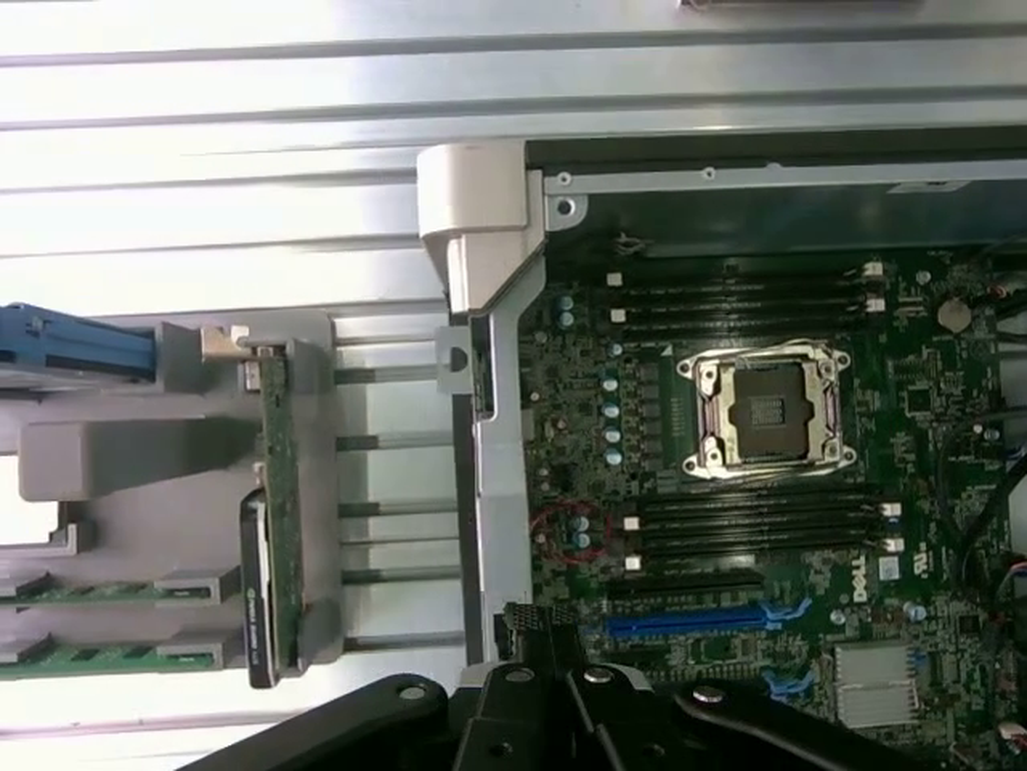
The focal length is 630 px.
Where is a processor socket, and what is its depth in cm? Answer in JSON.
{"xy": [767, 412], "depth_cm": 36.4}
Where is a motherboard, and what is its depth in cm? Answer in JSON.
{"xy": [642, 482], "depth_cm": 36.3}
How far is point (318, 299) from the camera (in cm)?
38.1
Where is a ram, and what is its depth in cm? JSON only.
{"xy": [117, 595], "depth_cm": 34.7}
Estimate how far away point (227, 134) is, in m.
0.382
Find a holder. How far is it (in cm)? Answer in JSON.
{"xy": [114, 466], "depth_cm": 24.9}
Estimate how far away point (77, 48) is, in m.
0.380
